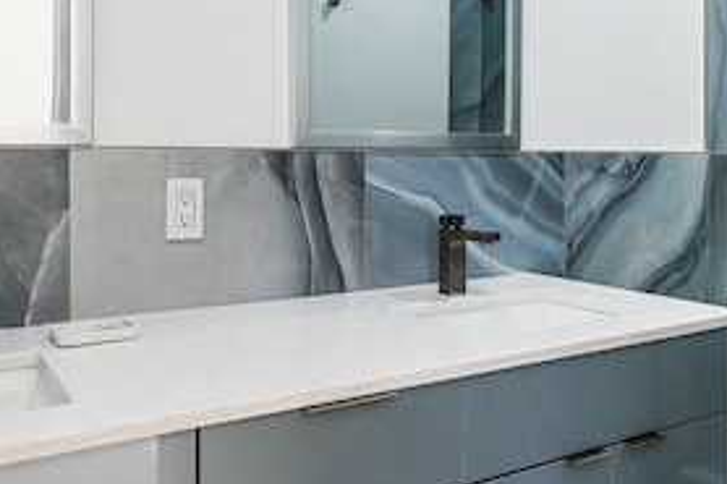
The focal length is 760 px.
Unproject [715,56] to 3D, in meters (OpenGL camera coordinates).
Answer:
(1.04, 0.55, -2.20)

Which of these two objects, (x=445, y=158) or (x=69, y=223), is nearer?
(x=69, y=223)

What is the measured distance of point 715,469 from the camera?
1448mm

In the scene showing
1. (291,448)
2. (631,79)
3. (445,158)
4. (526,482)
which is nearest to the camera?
(291,448)

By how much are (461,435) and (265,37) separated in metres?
0.85

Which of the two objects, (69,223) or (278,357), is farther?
(69,223)

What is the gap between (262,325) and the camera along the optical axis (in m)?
1.32

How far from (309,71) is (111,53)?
1.27 ft

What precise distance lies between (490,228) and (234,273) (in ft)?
2.11

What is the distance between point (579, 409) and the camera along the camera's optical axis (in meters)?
1.24

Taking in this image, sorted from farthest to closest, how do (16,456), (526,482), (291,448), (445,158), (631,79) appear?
(631,79), (445,158), (526,482), (291,448), (16,456)

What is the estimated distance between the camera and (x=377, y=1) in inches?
63.4

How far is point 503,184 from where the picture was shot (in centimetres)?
181

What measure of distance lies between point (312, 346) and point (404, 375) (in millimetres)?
194

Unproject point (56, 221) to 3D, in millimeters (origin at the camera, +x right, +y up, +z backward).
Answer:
(-522, 40, -1305)

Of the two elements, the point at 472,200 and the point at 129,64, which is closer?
the point at 129,64

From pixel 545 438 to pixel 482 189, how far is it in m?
0.71

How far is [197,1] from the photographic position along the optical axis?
1409mm

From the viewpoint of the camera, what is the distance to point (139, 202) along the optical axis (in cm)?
138

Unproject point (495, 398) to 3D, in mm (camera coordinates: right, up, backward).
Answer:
(195, -227, -1145)

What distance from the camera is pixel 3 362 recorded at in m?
1.13

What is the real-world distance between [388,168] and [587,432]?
26.6 inches

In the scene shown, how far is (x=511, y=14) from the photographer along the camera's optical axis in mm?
1786
